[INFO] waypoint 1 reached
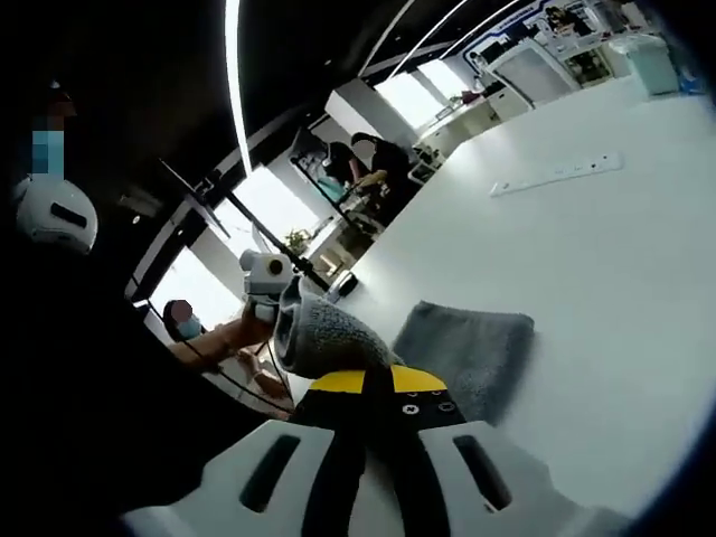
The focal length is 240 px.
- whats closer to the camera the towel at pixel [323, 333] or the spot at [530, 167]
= towel at pixel [323, 333]
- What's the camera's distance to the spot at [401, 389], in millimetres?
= 84
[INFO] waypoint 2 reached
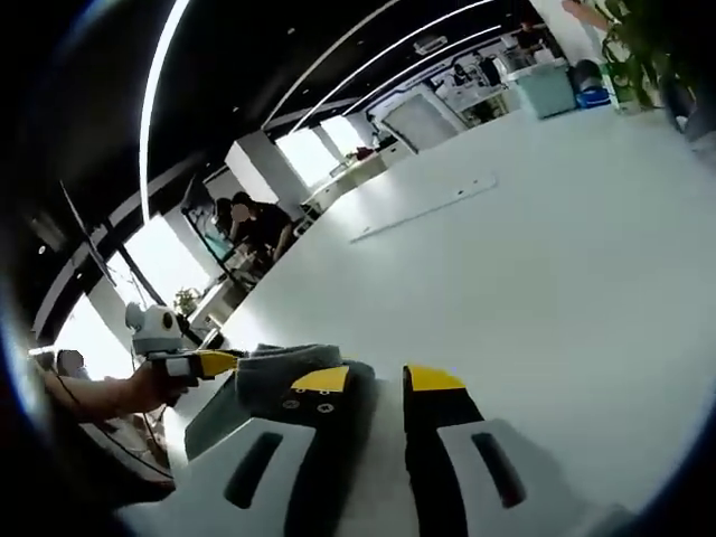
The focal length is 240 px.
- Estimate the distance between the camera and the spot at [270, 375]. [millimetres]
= 128
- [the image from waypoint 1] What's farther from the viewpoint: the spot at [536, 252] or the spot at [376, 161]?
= spot at [376, 161]
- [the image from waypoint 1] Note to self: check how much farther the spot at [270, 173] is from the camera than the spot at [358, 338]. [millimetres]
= 4064
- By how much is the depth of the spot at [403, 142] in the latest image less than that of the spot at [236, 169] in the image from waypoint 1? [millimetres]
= 2476
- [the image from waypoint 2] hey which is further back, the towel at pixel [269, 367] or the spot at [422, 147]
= spot at [422, 147]
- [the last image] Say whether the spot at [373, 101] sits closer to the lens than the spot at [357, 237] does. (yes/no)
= no
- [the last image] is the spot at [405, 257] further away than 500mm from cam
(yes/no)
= no
